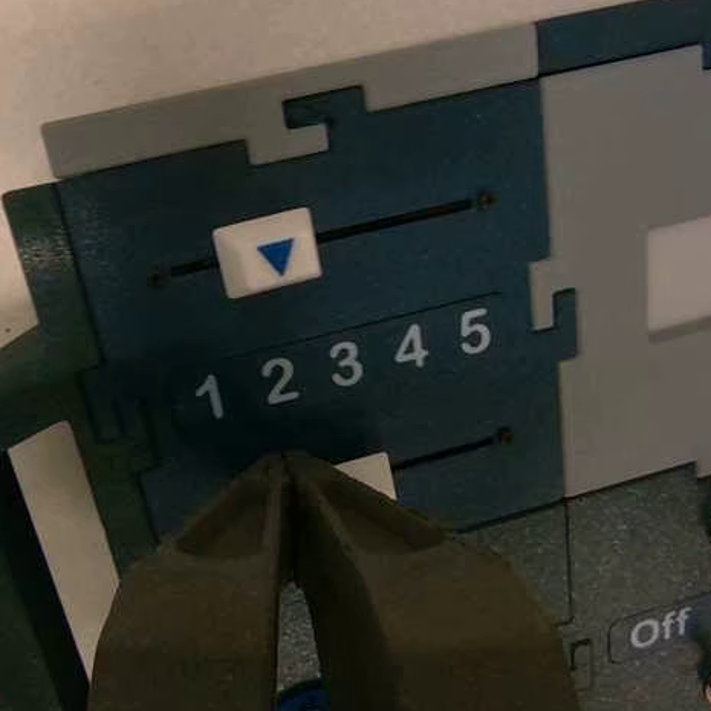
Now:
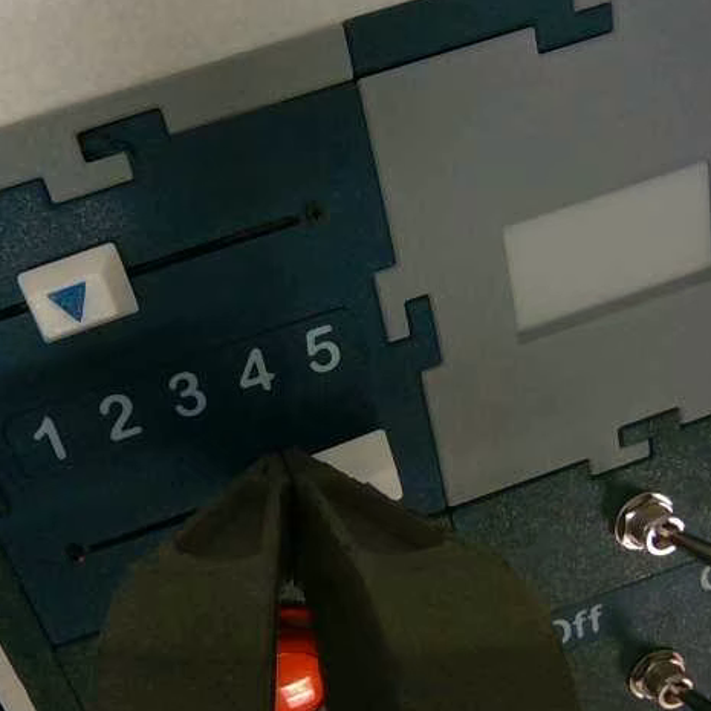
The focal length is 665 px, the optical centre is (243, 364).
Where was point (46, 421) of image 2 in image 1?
[210, 378]
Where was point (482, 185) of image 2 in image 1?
[636, 189]
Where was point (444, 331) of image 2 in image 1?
[584, 324]
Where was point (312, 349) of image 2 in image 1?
[465, 330]
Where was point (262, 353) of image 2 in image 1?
[420, 330]
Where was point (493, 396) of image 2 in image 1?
[619, 392]
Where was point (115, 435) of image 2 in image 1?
[272, 398]
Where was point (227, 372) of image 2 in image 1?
[385, 345]
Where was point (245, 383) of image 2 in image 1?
[400, 357]
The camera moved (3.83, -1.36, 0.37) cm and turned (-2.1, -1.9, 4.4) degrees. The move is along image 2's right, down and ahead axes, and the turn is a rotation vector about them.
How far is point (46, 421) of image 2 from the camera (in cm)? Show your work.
Same point in image 1: (210, 378)
Lens distortion: small
Without the rotation = (210, 378) rotated by (2.1, 1.9, -4.4) degrees = (232, 355)
Parallax in x = 232 - 46 = 186 px
Pixels from centre = 232 - 243 = -11 px
Depth = (focal length × move right - pixels from centre × move ahead) / parallax = (665 × 3.83 - (-11) × 0.37) / 186 = (2546.95 - (-4.07)) / 186 = 2551.02 / 186 = 13.7 cm
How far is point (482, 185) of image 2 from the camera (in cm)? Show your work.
Same point in image 1: (636, 189)
Lens distortion: small
Without the rotation = (636, 189) rotated by (2.1, 1.9, -4.4) degrees = (655, 127)
Parallax in x = 655 - 482 = 173 px
Pixels from centre = 655 - 243 = 412 px
Depth = (focal length × move right - pixels from centre × move ahead) / parallax = (665 × 3.83 - 412 × 0.37) / 173 = (2546.95 - 152.44) / 173 = 2394.51 / 173 = 13.8 cm
